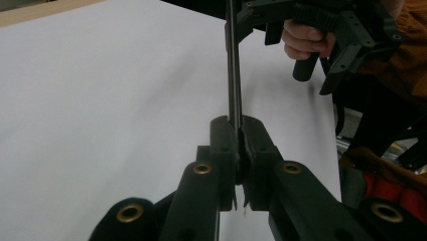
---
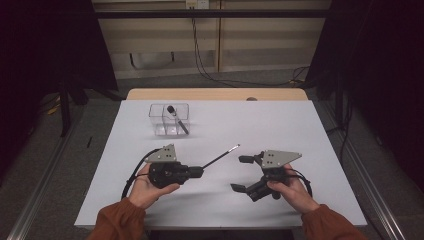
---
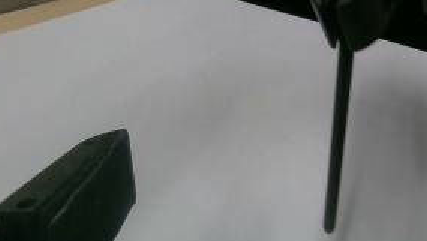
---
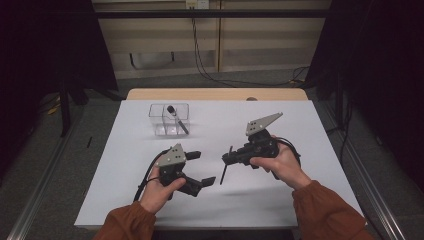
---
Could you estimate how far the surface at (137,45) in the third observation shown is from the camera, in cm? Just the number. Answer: 39.5
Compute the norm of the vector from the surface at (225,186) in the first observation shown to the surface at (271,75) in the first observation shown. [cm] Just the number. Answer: 32.2
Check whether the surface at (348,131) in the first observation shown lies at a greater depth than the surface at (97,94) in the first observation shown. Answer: yes
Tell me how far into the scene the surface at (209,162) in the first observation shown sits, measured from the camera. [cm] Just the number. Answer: 7.4
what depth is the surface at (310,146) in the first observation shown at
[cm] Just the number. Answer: 25.7
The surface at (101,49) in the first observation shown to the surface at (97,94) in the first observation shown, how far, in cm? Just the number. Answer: 11.1
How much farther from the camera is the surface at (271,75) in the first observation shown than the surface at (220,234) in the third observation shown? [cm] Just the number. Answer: 16.9
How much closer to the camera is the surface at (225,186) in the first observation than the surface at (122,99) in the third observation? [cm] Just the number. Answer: 22.8
